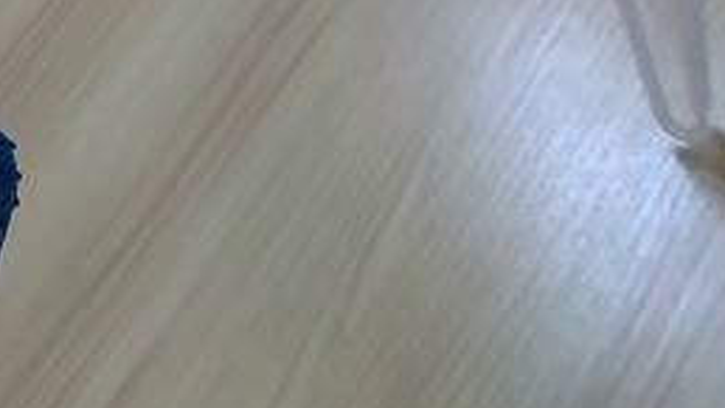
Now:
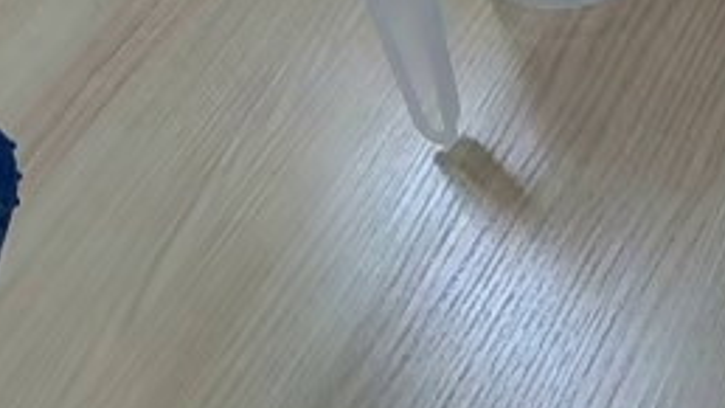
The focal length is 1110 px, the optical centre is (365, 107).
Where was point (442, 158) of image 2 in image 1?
[687, 157]
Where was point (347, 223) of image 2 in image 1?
[580, 229]
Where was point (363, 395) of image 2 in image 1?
out of view
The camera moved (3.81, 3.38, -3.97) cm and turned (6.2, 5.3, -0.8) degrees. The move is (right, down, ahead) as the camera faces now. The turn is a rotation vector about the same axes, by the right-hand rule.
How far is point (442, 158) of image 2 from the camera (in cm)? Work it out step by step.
In image 1: (687, 157)
Lens distortion: small
With the camera's turn undone = (687, 157) rotated by (-6.2, -5.3, 0.8) degrees = (580, 280)
Shift in x = 580 - 442 = 138 px
Pixels from centre = 580 - 365 = 215 px
Depth = (focal length * move right - pixels from centre * move ahead) / shift = (1110 * 3.81 - 215 * (-3.97)) / 138 = (4229.1 - (-853.55)) / 138 = 5082.65 / 138 = 36.8 cm
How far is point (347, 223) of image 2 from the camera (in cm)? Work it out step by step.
In image 1: (580, 229)
Lens distortion: small
With the camera's turn undone = (580, 229) rotated by (-6.2, -5.3, 0.8) degrees = (475, 352)
Shift in y = 352 - 223 = 129 px
Pixels from centre = 352 - 107 = 245 px
Depth = (focal length * move down - pixels from centre * move ahead) / shift = (1110 * 3.38 - 245 * (-3.97)) / 129 = (3751.8 - (-972.65)) / 129 = 4724.45 / 129 = 36.6 cm
